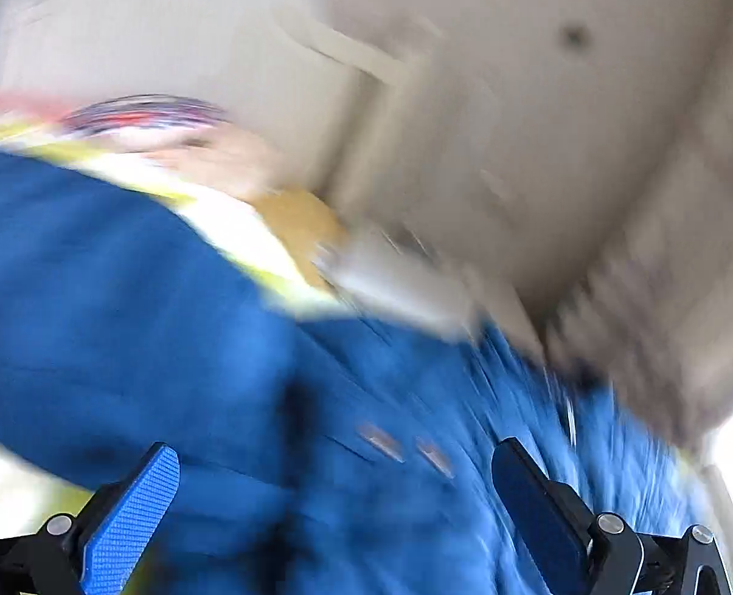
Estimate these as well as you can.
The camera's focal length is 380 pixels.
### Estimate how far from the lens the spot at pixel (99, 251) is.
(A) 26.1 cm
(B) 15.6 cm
B

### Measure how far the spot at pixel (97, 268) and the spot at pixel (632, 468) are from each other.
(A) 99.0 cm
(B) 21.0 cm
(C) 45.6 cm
C

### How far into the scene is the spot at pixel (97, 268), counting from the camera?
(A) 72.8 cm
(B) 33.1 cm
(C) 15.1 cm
C

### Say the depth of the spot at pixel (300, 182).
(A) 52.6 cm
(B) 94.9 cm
B

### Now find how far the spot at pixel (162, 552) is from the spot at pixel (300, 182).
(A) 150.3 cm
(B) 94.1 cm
B

